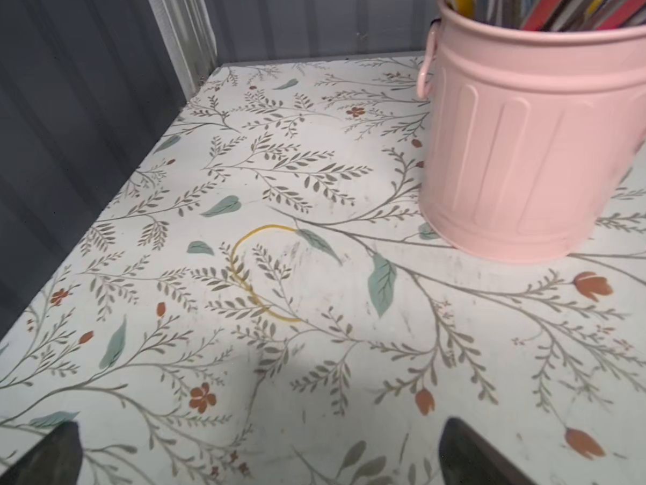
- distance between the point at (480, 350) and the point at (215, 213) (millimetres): 185
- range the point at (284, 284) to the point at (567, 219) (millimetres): 145
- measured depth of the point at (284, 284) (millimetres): 221
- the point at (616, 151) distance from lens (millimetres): 167
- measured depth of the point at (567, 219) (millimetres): 196
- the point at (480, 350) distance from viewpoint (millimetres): 190
